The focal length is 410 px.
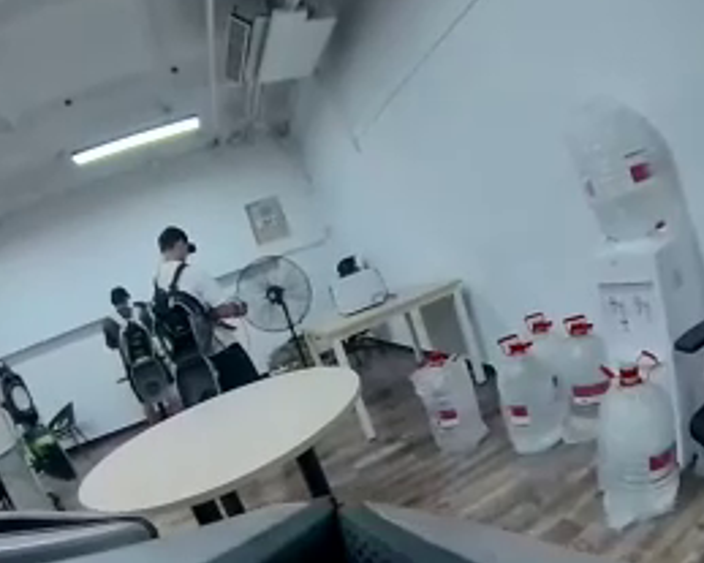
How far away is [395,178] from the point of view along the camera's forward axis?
11.951 ft

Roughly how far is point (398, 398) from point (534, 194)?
2019 mm

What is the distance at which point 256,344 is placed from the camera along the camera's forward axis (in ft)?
19.481

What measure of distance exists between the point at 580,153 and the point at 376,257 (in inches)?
125.71

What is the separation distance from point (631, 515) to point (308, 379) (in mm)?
1372

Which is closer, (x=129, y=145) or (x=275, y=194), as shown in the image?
(x=129, y=145)

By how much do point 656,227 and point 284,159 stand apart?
5.499 meters

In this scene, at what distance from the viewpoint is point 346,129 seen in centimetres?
426.6

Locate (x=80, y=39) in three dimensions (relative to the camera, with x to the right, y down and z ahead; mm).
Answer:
(-2403, -2195, 2895)

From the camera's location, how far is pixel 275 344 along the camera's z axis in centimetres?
604.7

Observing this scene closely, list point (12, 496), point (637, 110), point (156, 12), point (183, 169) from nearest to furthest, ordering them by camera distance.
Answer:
point (637, 110) < point (12, 496) < point (156, 12) < point (183, 169)

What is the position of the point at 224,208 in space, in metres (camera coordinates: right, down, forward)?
(-1.875, -1.091, 5.752)

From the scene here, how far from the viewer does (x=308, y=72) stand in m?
3.974

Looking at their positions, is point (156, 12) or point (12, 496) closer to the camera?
point (12, 496)

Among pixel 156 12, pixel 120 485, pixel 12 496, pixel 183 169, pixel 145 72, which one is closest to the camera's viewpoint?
pixel 120 485

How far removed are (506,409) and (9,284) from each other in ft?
20.316

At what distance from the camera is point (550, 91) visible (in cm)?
183.3

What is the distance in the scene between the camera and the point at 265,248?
5910mm

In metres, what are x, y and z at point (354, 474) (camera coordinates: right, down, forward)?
(0.024, 1.192, 2.357)

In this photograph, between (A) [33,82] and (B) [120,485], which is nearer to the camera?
(B) [120,485]

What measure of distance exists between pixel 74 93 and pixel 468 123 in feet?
12.936

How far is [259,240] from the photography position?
5.896 metres

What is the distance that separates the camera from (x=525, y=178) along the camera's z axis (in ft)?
7.217
